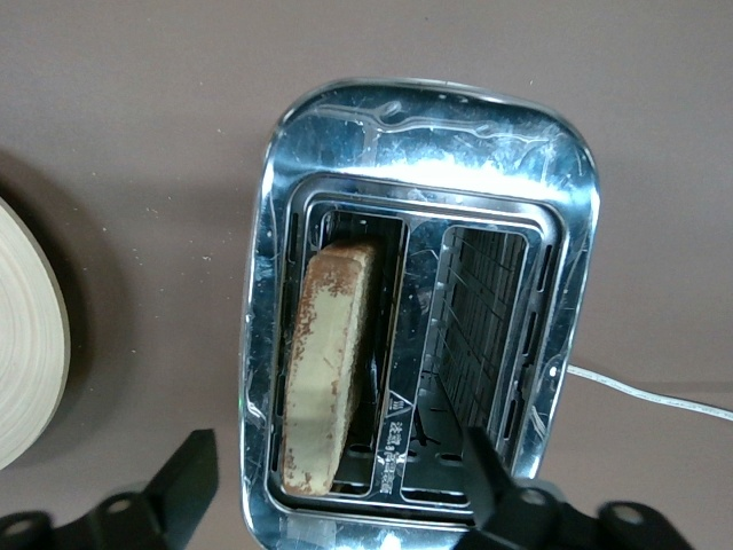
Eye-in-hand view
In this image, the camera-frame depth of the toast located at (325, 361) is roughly 0.158 m.
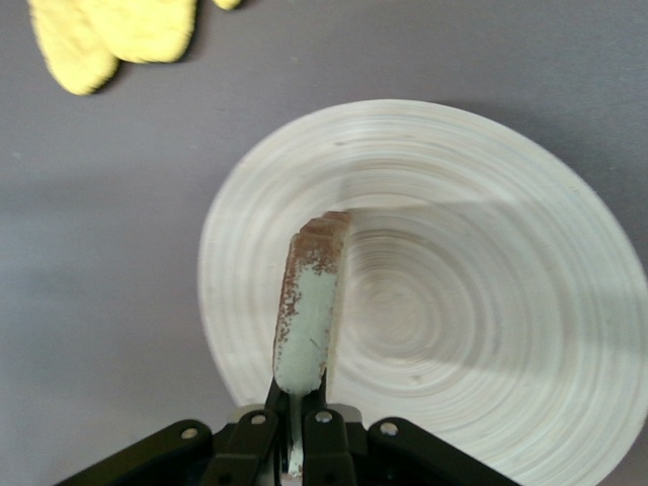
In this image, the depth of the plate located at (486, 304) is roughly 0.251 m.
